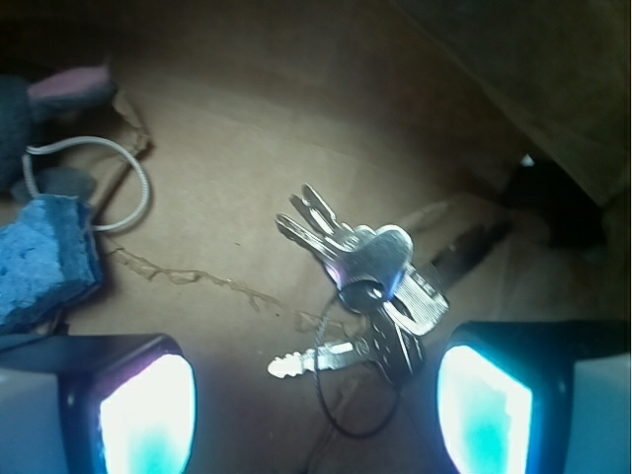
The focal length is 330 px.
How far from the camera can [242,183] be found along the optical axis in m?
0.124

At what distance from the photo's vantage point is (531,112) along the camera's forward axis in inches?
2.96

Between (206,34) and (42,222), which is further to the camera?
(206,34)

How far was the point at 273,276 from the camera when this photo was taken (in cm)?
12.2

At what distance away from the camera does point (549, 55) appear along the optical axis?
0.062 metres

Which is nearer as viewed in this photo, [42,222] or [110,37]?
[42,222]

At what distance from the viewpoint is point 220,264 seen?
121 mm

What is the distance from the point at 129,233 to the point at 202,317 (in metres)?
0.041

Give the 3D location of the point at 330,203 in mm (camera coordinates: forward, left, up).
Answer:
(126, -12, 15)

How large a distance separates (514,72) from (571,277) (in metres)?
0.077

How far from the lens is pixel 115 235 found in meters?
0.116

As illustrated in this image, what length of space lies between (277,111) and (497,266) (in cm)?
10.4

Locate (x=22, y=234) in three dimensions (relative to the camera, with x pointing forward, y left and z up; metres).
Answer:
(0.087, 0.079, 0.002)

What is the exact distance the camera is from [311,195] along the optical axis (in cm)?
12.6

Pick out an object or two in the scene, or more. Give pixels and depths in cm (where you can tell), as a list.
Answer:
- thin dark wire ring (355,415)
- silver keys (371,267): 12.1 cm
- blue sponge (40,263): 8.6 cm
- white ring (110,187)

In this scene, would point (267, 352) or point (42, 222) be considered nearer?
point (42, 222)

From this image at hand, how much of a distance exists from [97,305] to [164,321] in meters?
0.024

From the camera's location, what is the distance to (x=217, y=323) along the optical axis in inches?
4.65
